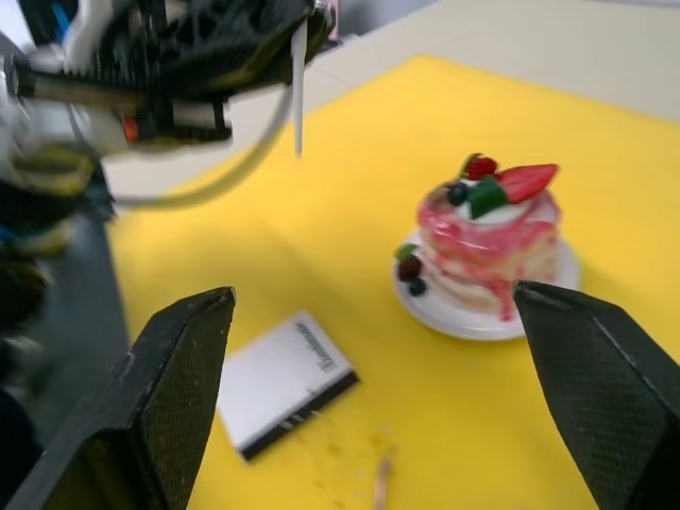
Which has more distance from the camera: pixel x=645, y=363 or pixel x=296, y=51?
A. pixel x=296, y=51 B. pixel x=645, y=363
A
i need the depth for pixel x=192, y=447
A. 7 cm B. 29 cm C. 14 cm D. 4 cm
A
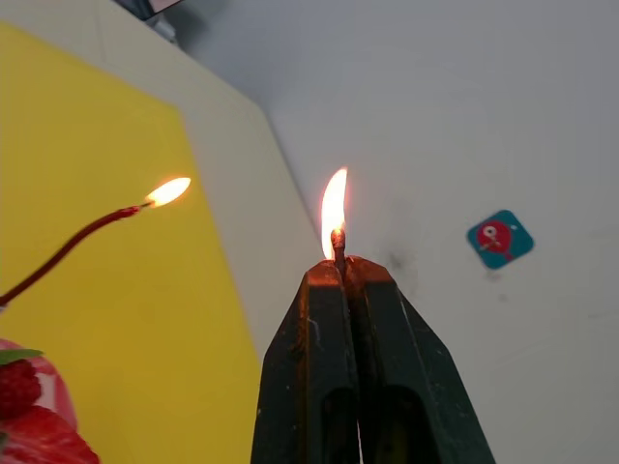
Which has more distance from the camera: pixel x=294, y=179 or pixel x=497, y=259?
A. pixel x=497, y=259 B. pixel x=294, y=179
B
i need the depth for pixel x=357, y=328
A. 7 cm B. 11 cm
A
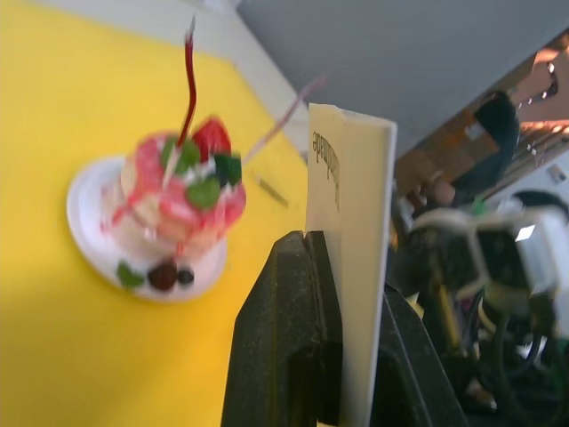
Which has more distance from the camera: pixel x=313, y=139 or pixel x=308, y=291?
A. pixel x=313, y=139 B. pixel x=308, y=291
A
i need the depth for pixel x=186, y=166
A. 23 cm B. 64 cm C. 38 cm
A
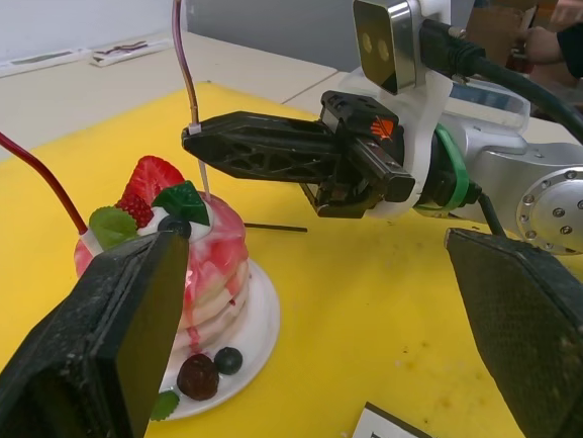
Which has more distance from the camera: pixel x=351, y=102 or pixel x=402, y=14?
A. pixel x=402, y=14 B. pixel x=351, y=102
B
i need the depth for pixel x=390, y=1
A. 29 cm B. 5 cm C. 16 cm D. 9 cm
C
